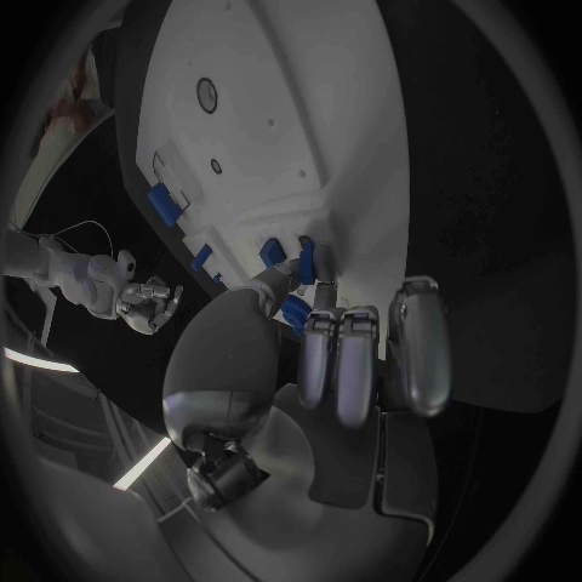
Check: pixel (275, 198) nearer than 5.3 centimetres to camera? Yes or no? no
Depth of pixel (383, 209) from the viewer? 8.7 centimetres
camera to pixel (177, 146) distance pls 12.7 centimetres
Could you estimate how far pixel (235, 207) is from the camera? 14.5 centimetres
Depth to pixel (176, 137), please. 11.8 centimetres
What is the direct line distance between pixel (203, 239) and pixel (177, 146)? 12.2 centimetres
